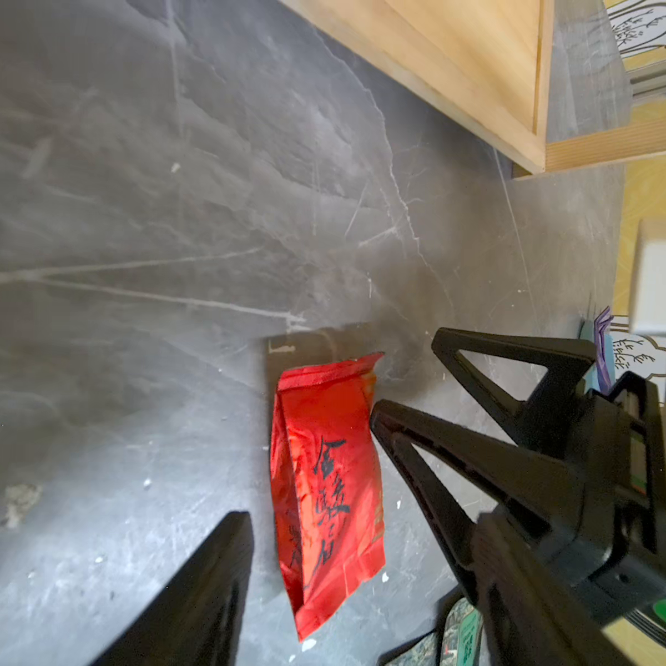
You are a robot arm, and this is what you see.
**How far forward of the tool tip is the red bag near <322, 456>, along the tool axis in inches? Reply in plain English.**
1.9 inches or so.

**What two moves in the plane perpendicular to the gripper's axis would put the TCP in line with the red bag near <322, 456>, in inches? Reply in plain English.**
Shift 0.5 inches left and 0.9 inches down.

